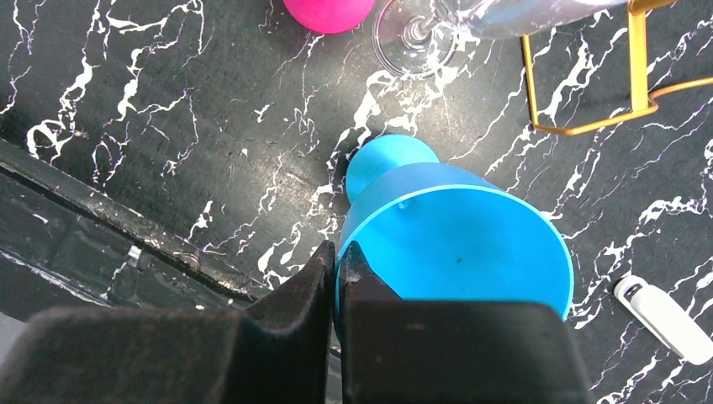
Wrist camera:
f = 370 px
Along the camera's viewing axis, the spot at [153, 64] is 0.28 m out.
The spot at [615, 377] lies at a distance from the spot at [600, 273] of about 0.13 m.
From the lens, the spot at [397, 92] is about 0.30 m away.
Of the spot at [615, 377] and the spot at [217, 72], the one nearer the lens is the spot at [217, 72].
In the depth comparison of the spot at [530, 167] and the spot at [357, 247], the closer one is the spot at [357, 247].
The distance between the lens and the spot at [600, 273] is 0.36 m.
